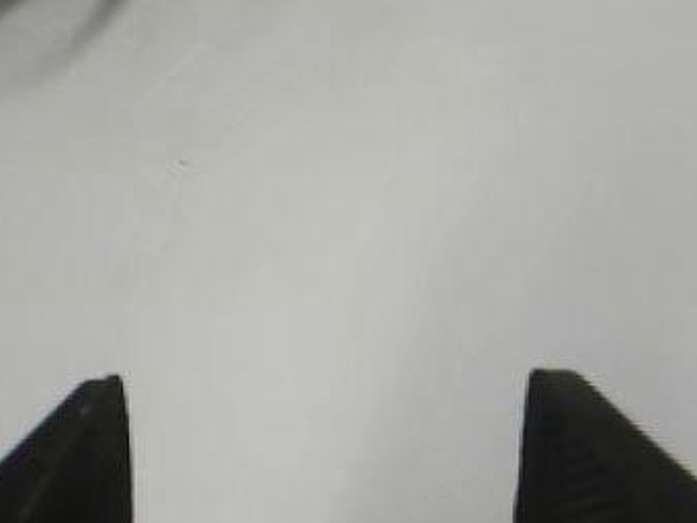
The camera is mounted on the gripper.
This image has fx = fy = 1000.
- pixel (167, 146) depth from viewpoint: 42.2 centimetres
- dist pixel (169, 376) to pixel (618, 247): 17.9 centimetres
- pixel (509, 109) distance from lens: 43.2 centimetres
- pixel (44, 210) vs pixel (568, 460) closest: pixel (568, 460)
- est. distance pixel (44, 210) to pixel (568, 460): 33.7 centimetres
